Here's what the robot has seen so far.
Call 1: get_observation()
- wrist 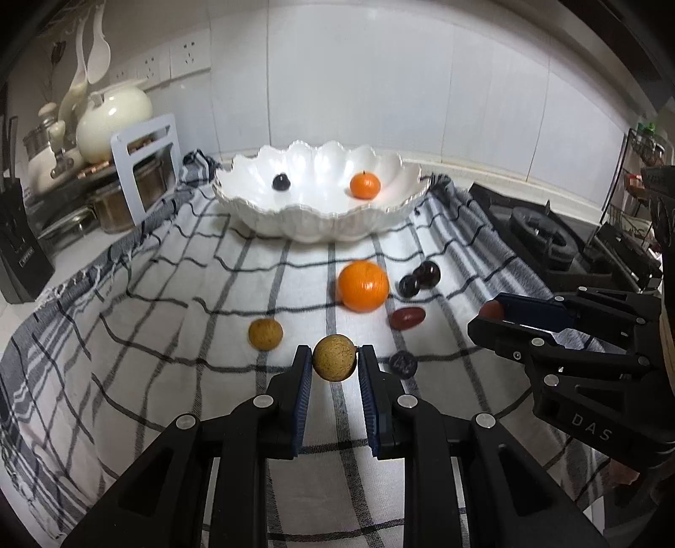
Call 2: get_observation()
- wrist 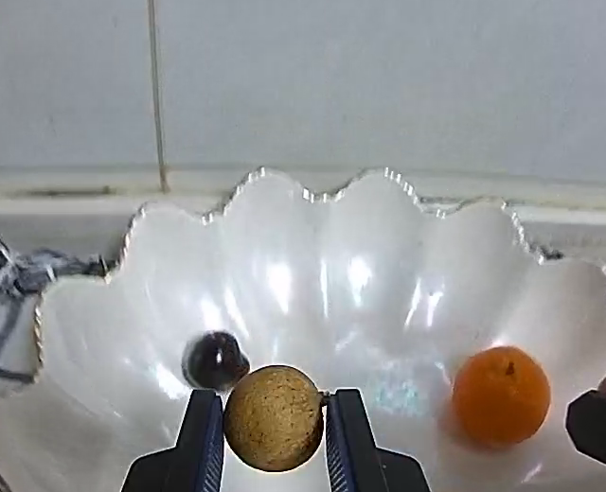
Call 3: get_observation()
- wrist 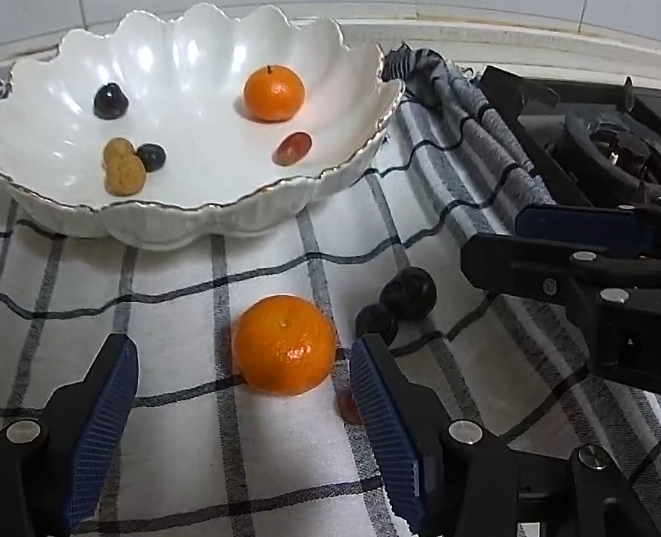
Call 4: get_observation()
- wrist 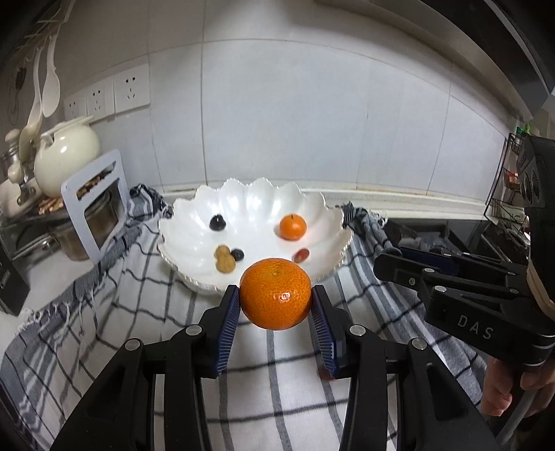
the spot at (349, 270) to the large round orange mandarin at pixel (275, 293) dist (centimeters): 24.9
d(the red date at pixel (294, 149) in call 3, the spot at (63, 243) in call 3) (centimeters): 16.2
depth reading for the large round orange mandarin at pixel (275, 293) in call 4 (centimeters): 10.7
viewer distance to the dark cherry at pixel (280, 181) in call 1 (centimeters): 38.1
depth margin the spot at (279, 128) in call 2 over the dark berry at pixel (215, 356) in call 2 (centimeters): 4.8
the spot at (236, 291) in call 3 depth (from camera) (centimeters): 24.0
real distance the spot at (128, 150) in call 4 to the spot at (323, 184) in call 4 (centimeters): 44.3
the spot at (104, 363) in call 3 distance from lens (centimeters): 9.7
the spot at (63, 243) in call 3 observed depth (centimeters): 24.7
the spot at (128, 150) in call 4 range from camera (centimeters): 35.2
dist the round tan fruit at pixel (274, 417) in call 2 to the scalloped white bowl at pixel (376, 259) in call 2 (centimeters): 19.9
